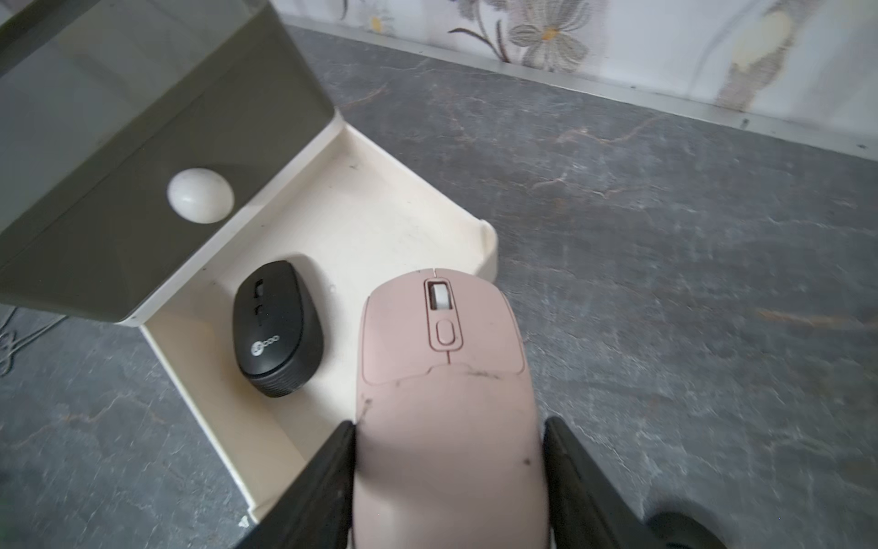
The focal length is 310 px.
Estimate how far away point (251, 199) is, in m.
0.21
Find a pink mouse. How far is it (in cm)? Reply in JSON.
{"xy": [446, 371], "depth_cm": 8.2}
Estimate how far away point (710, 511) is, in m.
0.22
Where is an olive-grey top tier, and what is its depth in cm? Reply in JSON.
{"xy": [142, 142], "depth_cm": 14.9}
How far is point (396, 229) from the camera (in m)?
0.26
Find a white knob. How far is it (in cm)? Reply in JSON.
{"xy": [199, 195], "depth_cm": 16.5}
